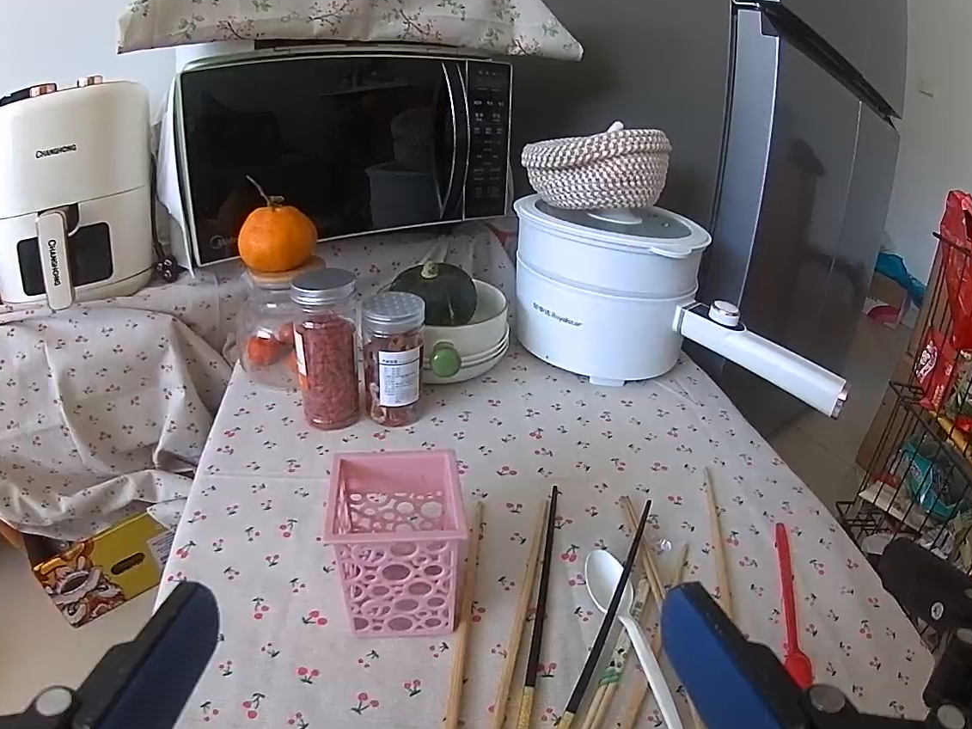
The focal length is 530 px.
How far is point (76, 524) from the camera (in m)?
0.599
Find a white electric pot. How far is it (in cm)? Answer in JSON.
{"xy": [606, 284], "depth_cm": 50.8}
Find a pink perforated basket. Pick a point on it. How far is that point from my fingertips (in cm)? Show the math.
Where the fingertips would meet: at (436, 576), depth ~ 13.1 cm
Pink perforated basket: at (391, 574), depth ~ 29.7 cm
Ahead = object depth - fingertip depth = 29.7 - 13.1 = 16.6 cm
Right of the fingertips ~ -2.6 cm
Down from the fingertips ~ 4.3 cm
Total distance = sqrt(ahead**2 + right**2 + down**2) = sqrt(16.6**2 + (-2.6)**2 + 4.3**2) = 17.3 cm
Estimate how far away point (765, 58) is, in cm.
43.7
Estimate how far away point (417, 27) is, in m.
0.500
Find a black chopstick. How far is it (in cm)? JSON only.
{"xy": [630, 563], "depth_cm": 36.2}
